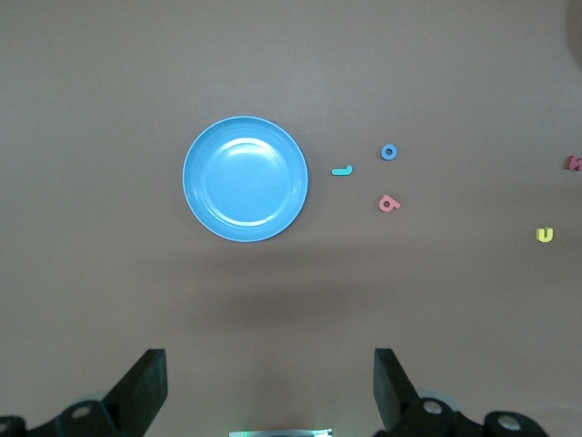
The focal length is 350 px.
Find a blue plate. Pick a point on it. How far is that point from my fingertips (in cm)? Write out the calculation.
Where the fingertips would meet: pixel (271, 355), depth ≈ 16.4 cm
Blue plate: pixel (246, 178), depth ≈ 57.5 cm
Ahead = object depth − fingertip depth = 57.5 − 16.4 = 41.1 cm
Right of the fingertips ≈ -6.6 cm
Down from the fingertips ≈ -13.3 cm
Straight-line distance = √(ahead² + right² + down²) = √(41.1² + (-6.6)² + (-13.3)²) = 43.7 cm
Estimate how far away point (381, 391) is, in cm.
13.9
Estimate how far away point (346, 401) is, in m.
0.64
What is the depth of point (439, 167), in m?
0.58
